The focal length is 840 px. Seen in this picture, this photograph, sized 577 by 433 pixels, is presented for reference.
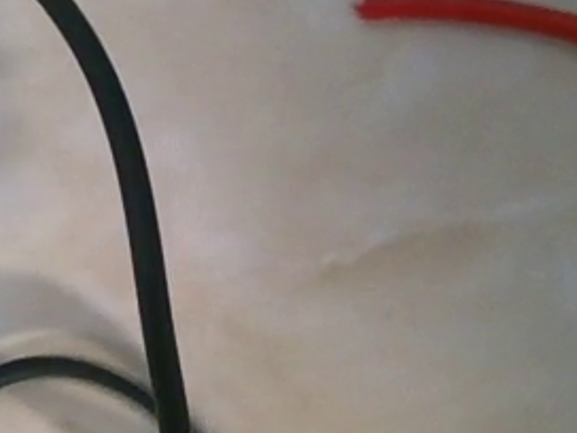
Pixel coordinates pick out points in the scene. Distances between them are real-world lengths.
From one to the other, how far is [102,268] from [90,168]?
1.4 centimetres

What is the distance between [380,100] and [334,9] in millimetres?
13

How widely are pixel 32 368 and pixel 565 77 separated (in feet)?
0.258

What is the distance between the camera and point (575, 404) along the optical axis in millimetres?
107

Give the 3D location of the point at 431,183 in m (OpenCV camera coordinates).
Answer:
(0.017, -0.004, 0.107)

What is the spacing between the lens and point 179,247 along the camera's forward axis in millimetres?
112

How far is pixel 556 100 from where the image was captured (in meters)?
0.105

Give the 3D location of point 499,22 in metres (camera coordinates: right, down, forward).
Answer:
(0.025, -0.023, 0.104)

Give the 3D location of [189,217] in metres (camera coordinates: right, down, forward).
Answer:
(-0.013, 0.000, 0.111)

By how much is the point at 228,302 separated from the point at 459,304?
29 mm

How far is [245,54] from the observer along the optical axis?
109mm

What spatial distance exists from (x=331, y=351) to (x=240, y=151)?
2.9 cm

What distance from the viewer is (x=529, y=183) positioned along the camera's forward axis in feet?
0.348

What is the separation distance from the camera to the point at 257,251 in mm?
110

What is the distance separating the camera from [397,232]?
0.355 feet

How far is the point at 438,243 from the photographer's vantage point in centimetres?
10.8

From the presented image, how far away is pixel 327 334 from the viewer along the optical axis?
110 mm

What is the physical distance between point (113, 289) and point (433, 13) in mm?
55
